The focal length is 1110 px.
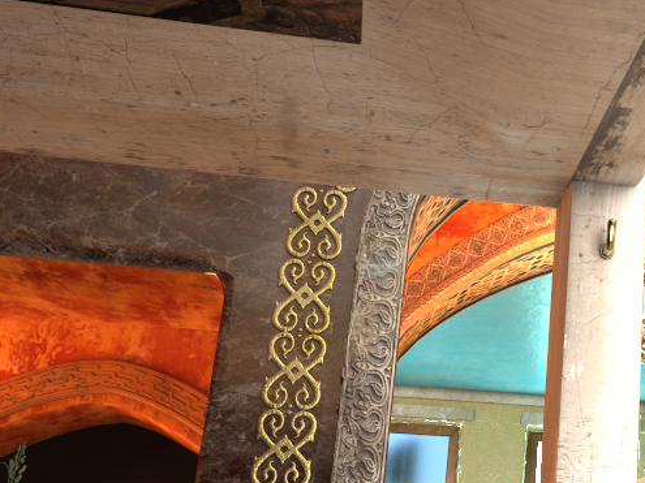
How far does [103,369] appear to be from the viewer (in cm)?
833

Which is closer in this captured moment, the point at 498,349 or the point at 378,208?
the point at 378,208

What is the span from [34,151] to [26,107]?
302 millimetres

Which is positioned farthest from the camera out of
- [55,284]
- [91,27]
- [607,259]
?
[55,284]

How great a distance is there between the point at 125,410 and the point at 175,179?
11.2ft

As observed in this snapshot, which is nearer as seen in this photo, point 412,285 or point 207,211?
point 207,211

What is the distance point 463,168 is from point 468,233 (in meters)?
5.59

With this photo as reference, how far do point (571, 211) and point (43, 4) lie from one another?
4.55 ft

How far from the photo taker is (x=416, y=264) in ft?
28.0

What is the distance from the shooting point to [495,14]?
91.6 inches

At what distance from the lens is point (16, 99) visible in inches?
118

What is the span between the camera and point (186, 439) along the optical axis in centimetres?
819

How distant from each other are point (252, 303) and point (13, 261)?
104cm

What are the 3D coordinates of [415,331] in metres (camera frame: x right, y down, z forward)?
(0.75, 0.72, 8.93)

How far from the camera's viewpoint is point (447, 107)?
2.81 m

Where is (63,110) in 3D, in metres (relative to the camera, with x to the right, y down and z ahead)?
(-0.62, -0.33, 3.03)

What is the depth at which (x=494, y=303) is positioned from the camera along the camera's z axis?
455 inches

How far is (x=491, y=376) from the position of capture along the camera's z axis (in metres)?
15.0

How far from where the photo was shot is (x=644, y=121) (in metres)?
2.64

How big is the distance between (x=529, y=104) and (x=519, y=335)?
10338 millimetres

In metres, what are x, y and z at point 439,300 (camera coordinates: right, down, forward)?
(0.88, 0.44, 8.40)

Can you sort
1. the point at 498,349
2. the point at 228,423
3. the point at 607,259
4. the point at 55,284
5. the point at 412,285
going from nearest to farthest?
the point at 607,259 < the point at 228,423 < the point at 55,284 < the point at 412,285 < the point at 498,349

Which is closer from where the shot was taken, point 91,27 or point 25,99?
point 91,27
